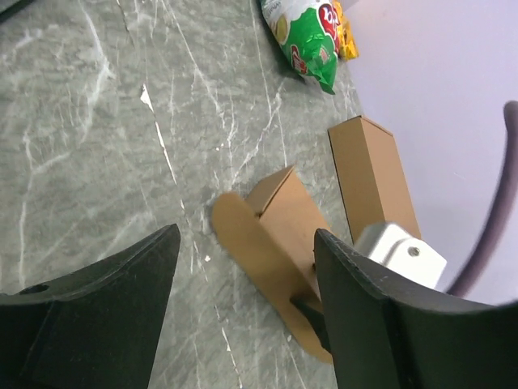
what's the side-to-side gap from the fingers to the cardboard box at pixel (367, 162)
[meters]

right 0.185 m

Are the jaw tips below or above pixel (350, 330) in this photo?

above

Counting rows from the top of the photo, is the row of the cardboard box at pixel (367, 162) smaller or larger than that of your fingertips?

smaller

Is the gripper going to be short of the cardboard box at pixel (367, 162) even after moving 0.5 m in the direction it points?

no

